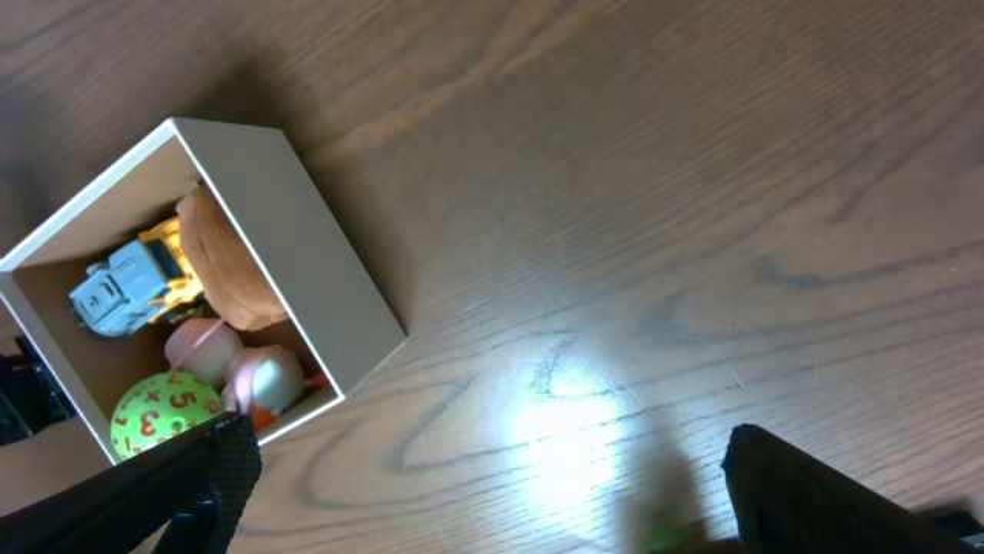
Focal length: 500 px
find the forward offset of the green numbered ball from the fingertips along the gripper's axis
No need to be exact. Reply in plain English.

About 192 millimetres, forward only.

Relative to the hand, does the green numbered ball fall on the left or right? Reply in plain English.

The green numbered ball? left.

